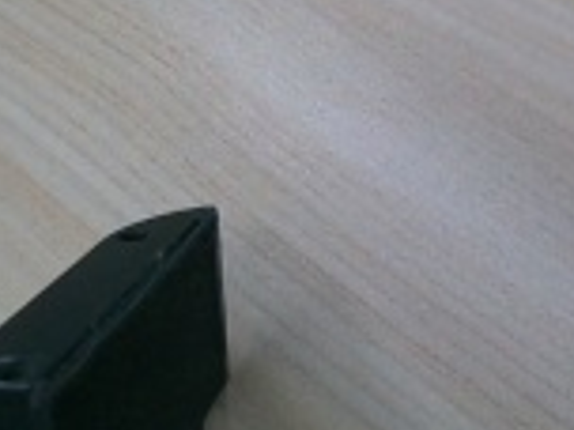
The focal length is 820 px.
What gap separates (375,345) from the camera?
11.3 centimetres

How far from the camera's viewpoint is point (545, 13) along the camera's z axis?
0.429 ft

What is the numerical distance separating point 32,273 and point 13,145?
2.2 centimetres

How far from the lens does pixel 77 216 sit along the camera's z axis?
0.131 meters

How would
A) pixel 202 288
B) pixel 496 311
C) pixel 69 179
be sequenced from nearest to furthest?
pixel 202 288
pixel 496 311
pixel 69 179

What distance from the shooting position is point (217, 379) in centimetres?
11.3

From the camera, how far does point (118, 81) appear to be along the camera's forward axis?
0.140 m

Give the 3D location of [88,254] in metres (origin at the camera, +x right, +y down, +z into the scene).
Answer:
(-0.018, 0.004, 0.084)

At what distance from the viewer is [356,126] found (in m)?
0.129

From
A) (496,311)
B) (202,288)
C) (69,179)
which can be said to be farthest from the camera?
(69,179)

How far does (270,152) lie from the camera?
0.425ft

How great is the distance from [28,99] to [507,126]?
7.6cm

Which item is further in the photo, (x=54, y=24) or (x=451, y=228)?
(x=54, y=24)

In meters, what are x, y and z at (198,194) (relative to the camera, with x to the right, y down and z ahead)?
(-0.013, -0.003, 0.129)

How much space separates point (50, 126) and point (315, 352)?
2.24 inches

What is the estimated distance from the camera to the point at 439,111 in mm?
127

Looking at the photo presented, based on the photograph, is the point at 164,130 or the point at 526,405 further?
the point at 164,130

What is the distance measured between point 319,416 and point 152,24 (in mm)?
73

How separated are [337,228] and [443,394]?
0.029 metres

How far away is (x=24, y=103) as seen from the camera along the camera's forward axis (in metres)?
0.142

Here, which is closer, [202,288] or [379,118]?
[202,288]

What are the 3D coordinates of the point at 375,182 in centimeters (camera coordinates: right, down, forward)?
(1.4, -0.5, 12.4)
